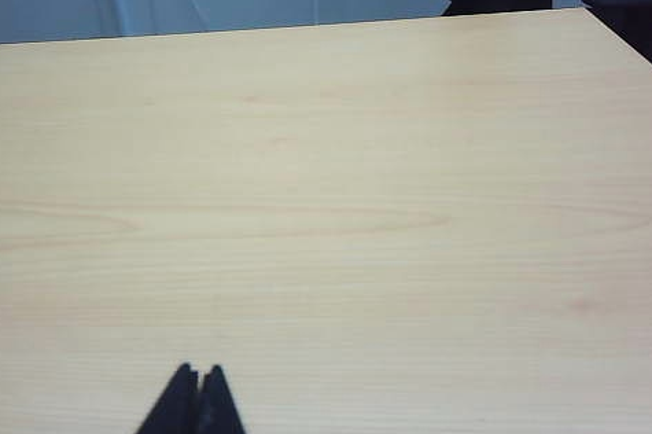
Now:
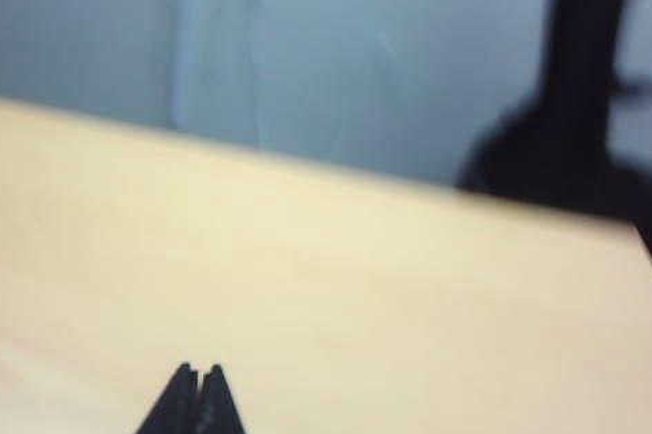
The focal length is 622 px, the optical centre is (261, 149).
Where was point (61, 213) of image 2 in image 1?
out of view
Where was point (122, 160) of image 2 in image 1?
[34, 53]
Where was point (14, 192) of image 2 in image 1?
out of view
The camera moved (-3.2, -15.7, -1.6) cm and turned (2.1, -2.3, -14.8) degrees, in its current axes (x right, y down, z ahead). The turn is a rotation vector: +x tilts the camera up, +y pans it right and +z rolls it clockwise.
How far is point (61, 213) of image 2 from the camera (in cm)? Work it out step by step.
Match in image 1: out of view, so can't triangulate
Depth ≈ 63.6 cm
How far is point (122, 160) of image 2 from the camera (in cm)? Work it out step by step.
Match in image 1: (34, 53)
Lens distortion: small
With the camera's turn undone = (34, 53) rotated by (-2.1, 2.3, 14.8) degrees = (91, 27)
Disparity in y = 27 − 160 = -133 px
Pixels from centre = 27 − 149 = -122 px
Depth = (focal length × move down − pixels from centre × move ahead) / disparity = (622 × (-15.7) − (-122) × (-1.6)) / (-133) = (-9765.4 − 195.2) / (-133) = -9960.6 / (-133) = 74.9 cm
